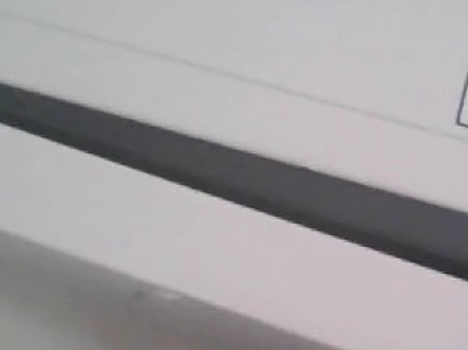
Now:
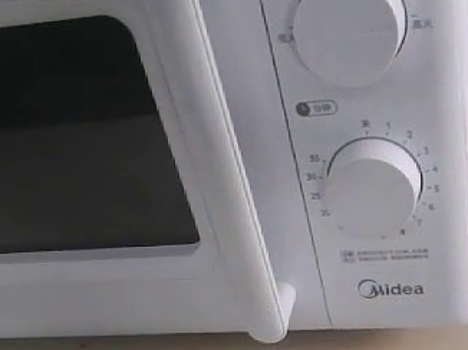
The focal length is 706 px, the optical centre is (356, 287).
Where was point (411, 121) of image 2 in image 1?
out of view
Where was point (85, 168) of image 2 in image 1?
out of view
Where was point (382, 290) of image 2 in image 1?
out of view
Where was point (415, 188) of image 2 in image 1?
out of view
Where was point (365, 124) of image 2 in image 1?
out of view
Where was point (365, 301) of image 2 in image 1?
out of view
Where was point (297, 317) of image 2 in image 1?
out of view
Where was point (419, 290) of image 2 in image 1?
out of view
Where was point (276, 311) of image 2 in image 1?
out of view
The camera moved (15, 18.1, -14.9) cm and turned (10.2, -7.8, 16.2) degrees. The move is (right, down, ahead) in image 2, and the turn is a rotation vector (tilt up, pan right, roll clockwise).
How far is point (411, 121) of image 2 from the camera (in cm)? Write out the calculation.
Same point in image 1: out of view, so can't triangulate
Depth by eye ≈ 31.4 cm
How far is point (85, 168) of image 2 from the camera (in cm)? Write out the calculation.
Same point in image 1: out of view, so can't triangulate
Depth by eye ≈ 36.2 cm
